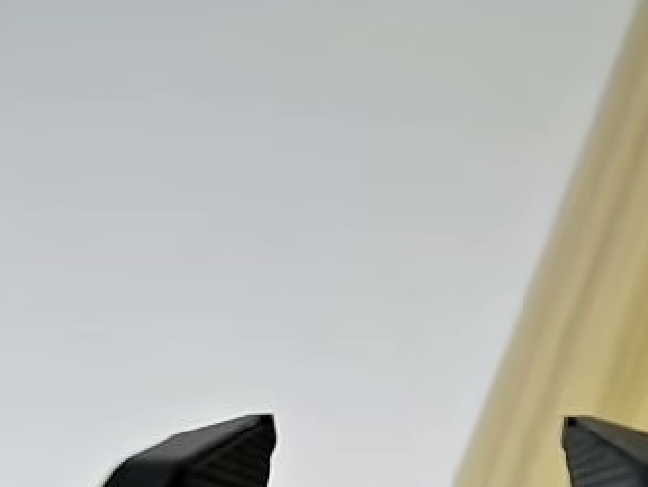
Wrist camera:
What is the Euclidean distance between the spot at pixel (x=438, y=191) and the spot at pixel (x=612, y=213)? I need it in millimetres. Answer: Best guess: 189 millimetres.
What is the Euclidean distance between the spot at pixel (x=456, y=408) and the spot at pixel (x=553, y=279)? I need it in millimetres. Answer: Best guess: 160 millimetres.
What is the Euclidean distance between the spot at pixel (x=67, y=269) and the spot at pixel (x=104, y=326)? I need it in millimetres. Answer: Best guess: 61 millimetres.
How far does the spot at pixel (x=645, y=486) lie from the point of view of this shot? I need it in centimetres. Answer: That's 6.2 centimetres.
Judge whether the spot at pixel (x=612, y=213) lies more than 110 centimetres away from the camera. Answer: nope
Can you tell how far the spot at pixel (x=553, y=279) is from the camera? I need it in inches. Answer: It's 21.9 inches away.
